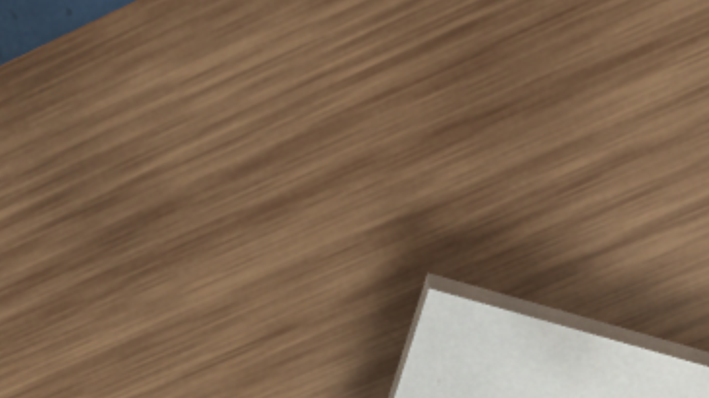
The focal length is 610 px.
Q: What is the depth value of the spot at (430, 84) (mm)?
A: 117 mm.
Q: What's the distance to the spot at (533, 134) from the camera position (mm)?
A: 117 mm.
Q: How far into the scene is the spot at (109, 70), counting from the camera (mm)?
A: 122 mm.
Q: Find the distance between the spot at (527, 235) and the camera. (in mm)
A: 121 mm.
